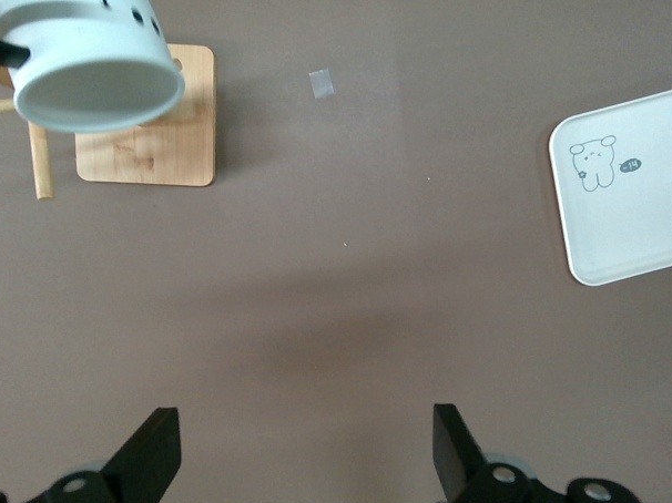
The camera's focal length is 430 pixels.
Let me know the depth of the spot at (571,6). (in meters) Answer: approximately 0.508 m
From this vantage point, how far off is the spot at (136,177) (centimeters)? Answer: approximately 51.3 cm
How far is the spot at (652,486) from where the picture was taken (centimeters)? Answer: approximately 61.5 cm
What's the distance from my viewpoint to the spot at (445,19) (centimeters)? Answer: approximately 50.6 cm
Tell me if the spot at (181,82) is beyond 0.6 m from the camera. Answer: nope
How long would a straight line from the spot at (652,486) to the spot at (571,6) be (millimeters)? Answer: approximately 666 mm
